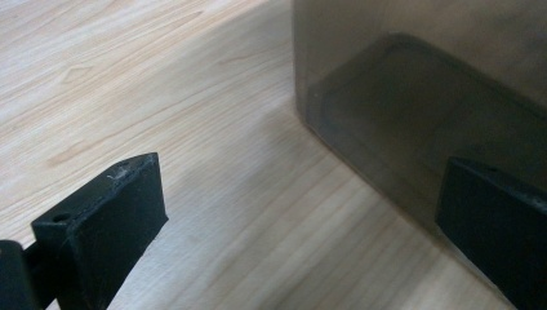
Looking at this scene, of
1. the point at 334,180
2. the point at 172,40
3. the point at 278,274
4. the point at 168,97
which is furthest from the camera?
the point at 172,40

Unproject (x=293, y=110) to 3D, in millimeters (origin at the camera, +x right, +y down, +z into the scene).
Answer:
(12, -28, 174)

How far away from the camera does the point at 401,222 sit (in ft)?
0.459

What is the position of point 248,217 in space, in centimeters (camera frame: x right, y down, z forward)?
(-1.3, 3.1, 14.1)

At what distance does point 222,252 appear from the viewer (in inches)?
5.21

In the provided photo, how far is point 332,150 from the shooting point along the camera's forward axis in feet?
0.524

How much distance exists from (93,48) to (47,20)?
0.187 feet

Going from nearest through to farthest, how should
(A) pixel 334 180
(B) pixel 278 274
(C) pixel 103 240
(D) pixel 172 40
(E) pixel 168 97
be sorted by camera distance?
(C) pixel 103 240 → (B) pixel 278 274 → (A) pixel 334 180 → (E) pixel 168 97 → (D) pixel 172 40

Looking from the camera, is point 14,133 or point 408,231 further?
point 14,133

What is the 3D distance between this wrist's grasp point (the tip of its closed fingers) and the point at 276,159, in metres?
0.045

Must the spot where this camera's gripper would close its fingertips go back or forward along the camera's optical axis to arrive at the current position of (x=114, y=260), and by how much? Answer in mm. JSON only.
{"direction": "back", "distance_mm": 49}

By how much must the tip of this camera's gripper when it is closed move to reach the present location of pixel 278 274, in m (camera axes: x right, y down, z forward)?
(-0.008, 0.047, 0.014)

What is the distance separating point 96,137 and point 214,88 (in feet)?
0.251

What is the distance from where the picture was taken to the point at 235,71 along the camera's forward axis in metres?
0.191

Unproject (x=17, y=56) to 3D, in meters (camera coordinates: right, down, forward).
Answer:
(-0.181, -0.070, 0.197)

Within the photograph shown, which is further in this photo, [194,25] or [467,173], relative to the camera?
[194,25]

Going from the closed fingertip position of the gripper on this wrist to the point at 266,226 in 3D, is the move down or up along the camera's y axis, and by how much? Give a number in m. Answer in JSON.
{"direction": "down", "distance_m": 0.028}

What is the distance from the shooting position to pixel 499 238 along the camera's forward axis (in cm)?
6.6

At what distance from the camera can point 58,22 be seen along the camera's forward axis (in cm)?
21.7

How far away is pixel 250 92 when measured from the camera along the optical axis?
0.182 meters

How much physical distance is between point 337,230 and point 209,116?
0.325ft

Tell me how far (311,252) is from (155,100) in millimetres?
132

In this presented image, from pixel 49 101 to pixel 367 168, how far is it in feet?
0.651

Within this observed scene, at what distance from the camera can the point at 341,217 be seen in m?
0.141

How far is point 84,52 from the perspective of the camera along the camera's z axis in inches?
7.85

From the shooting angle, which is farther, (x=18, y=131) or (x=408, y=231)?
(x=18, y=131)

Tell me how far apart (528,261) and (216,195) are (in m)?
0.121
